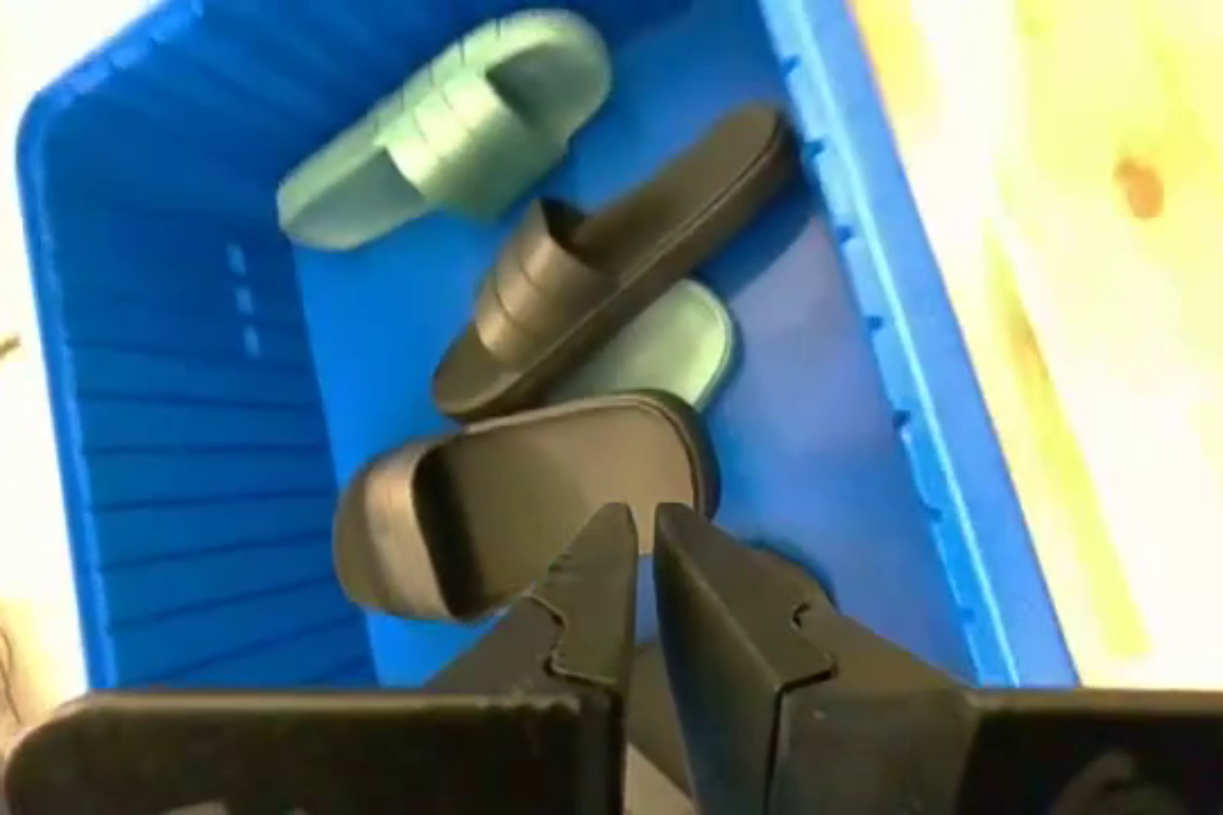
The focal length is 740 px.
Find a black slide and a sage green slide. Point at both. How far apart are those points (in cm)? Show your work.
Black slide: at (587, 268), depth ≈ 40.4 cm
Sage green slide: at (451, 148), depth ≈ 43.6 cm
Difference in the image plane ≈ 11.3 cm
Depth difference = 43.6 − 40.4 = 3.2 cm
Straight-line distance = √(difference in the image plane² + depth difference²) = √(11.3² + 3.2²) = 11.7 cm
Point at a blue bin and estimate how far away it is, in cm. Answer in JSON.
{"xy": [245, 349], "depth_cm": 51.2}
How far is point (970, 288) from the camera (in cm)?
40.1
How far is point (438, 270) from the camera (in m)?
0.539
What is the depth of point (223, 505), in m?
0.464
